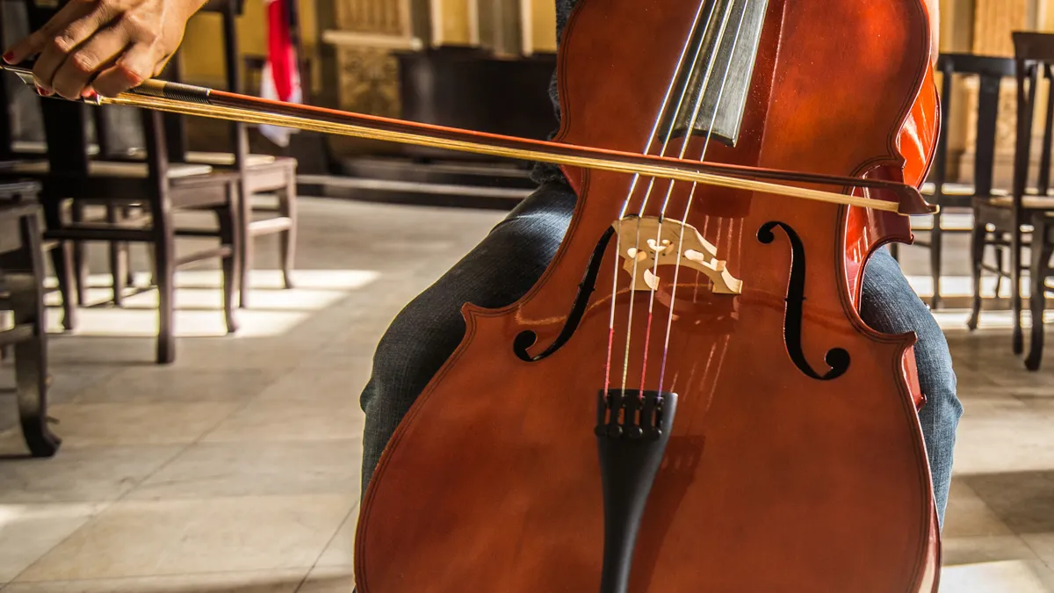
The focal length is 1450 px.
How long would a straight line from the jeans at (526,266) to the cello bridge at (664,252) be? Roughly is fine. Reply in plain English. A straight line from the jeans at (526,266) to the cello bridge at (664,252) would be 7 in long.
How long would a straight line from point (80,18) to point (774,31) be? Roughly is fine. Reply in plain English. A straight line from point (80,18) to point (774,31) would be 20 in long.
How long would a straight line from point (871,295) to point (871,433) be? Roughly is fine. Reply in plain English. A straight line from point (871,295) to point (871,433) would be 6 in long.
